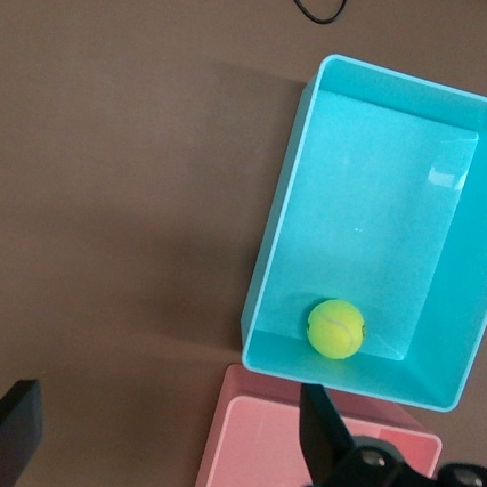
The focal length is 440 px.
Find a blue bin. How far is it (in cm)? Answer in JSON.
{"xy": [410, 177], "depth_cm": 52.8}
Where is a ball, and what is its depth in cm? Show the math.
Pixel: (335, 323)
Edge pixels: (335, 299), (335, 358)
Span in pixels = 358 - 299 = 59 px
Real span ≈ 6.8 cm
Depth = focal length * real span / span in pixels = 440 * 6.8 / 59 = 50.7 cm
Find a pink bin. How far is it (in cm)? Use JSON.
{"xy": [252, 464], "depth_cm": 57.6}
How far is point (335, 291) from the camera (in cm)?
54.7
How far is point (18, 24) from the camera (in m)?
0.486
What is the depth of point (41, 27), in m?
0.488
